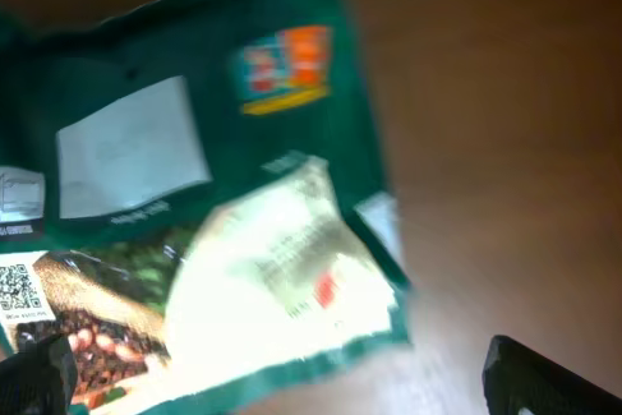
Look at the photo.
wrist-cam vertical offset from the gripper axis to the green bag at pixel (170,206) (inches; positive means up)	0.1
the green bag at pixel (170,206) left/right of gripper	left
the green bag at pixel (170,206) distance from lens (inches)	6.4
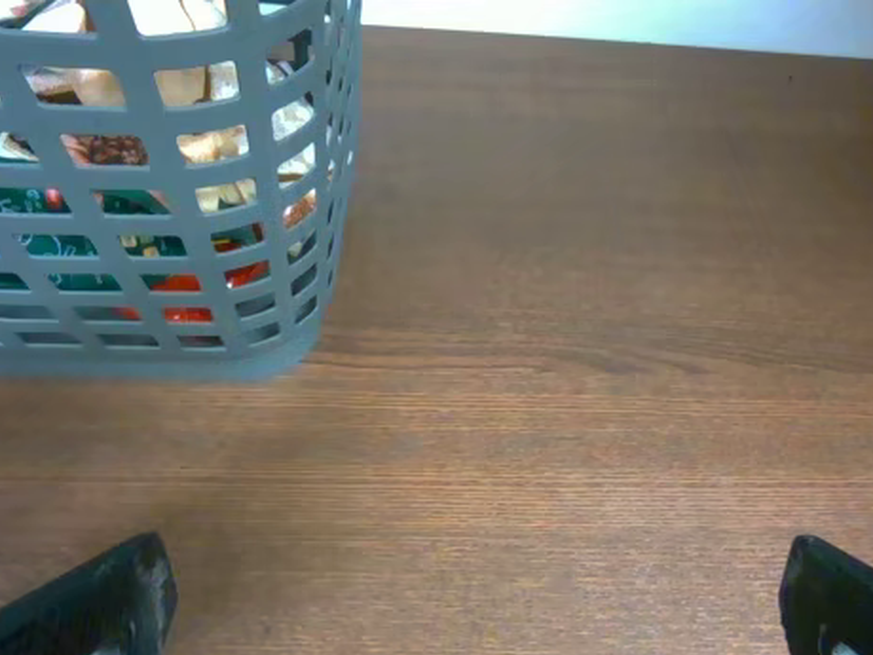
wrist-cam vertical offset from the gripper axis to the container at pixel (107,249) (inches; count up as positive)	0.1
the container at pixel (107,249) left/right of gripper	left
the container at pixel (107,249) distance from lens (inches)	9.6
